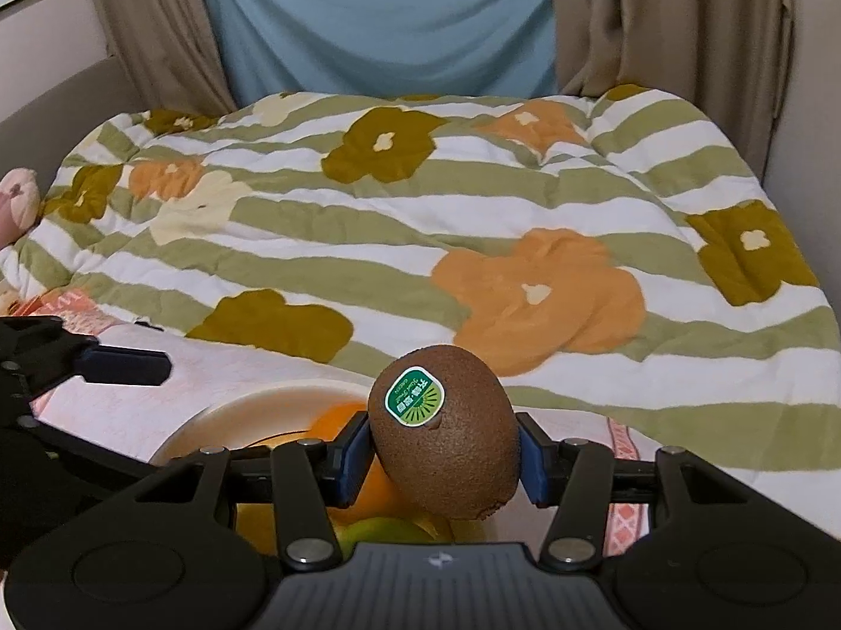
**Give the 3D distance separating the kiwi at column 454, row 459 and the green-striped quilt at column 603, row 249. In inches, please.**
About 21.1in, straight-line.

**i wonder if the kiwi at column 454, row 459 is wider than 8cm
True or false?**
false

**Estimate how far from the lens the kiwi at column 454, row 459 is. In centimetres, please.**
It's 11.6cm away.

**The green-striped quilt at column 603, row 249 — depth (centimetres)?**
Roughly 58.4cm from the viewpoint.

